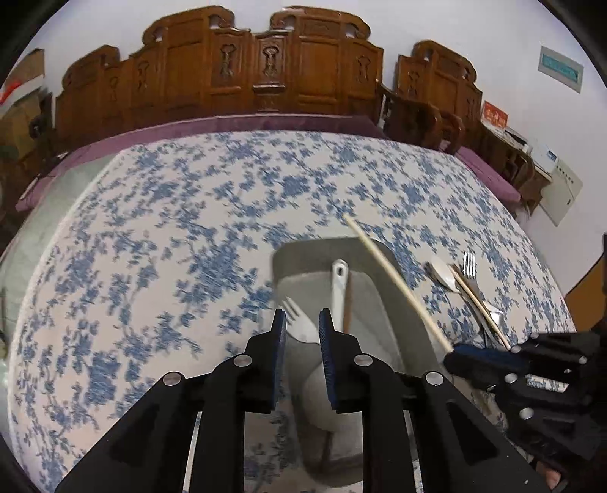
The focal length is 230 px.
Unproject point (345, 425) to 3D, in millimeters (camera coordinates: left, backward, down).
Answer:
(-36, -161, 144)

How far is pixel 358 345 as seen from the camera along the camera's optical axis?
9.1 cm

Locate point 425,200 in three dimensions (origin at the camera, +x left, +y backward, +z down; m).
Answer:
(-0.237, -0.401, -0.113)

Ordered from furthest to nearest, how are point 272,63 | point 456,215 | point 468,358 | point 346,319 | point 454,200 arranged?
point 272,63, point 454,200, point 456,215, point 346,319, point 468,358

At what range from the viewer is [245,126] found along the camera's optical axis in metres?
0.85

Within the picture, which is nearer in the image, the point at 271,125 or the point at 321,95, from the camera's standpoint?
the point at 271,125

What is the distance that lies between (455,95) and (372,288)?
1.57 meters

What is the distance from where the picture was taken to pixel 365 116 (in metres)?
1.06

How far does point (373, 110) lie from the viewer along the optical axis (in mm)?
1046

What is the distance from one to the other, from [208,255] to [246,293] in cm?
7.2

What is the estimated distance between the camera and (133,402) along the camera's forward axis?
0.473 feet

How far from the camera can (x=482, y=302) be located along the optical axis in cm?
24.4

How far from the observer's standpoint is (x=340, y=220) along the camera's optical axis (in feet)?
1.08

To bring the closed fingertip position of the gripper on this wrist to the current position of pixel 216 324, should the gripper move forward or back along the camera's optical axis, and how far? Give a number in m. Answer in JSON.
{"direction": "forward", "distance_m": 0.083}

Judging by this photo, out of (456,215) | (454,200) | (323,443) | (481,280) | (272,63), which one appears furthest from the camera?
(272,63)

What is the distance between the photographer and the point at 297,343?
20.8 cm

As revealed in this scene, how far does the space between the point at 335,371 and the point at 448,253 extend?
0.32 meters

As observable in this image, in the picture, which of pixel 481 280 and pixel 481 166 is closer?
pixel 481 280

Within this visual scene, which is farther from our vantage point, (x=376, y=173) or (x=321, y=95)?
(x=321, y=95)

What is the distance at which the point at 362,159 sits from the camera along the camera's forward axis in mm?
472

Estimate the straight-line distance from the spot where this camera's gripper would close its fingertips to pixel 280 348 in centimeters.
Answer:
3.9

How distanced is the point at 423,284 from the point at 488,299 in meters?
0.12

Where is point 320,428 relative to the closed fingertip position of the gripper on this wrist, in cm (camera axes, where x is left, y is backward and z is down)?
(-1.5, -2.8, 10.9)

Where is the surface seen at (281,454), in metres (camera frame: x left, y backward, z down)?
(0.018, -0.141, 0.162)

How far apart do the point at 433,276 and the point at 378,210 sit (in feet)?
0.46

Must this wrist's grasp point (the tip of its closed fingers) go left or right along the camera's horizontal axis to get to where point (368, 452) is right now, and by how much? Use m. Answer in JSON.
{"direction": "right", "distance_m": 0.017}

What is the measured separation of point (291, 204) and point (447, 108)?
144.1 cm
